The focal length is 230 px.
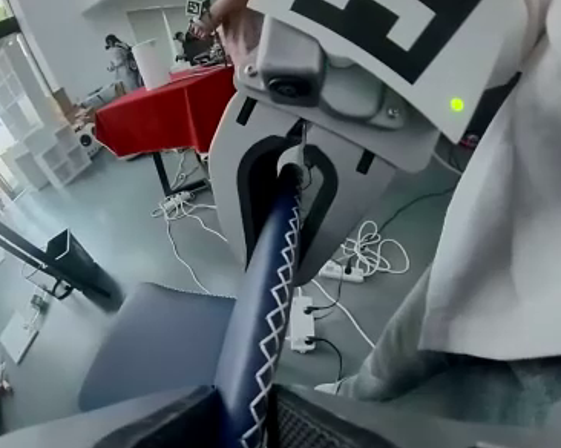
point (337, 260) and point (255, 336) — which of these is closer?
point (255, 336)

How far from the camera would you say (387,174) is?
116mm

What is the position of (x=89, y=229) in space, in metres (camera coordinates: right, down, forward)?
(-1.527, -0.017, 1.506)

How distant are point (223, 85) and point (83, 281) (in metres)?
1.18

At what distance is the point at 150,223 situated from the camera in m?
1.47

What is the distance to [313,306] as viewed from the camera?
972 millimetres

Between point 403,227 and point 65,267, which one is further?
point 403,227

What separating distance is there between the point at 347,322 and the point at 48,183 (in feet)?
13.47

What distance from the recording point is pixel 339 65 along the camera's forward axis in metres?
0.10

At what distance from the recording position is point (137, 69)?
2.92 m

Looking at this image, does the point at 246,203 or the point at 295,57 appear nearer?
the point at 295,57

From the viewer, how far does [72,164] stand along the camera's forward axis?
230.8 cm

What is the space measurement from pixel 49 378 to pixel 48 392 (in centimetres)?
7.7

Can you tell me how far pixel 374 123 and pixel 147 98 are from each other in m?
1.21

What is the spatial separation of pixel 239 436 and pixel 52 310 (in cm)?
170.8

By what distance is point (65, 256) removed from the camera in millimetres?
877

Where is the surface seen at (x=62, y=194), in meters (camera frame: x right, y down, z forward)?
(-2.550, -0.486, 2.071)

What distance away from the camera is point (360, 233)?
1.25m

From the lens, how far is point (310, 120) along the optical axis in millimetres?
113

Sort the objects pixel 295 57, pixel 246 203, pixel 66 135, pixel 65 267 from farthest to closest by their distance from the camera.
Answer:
pixel 66 135 > pixel 65 267 > pixel 246 203 > pixel 295 57

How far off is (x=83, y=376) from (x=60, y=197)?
2381 mm

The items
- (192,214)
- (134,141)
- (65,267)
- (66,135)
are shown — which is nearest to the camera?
(65,267)

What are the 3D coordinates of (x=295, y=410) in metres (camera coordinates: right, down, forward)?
(0.008, 0.067, 0.068)
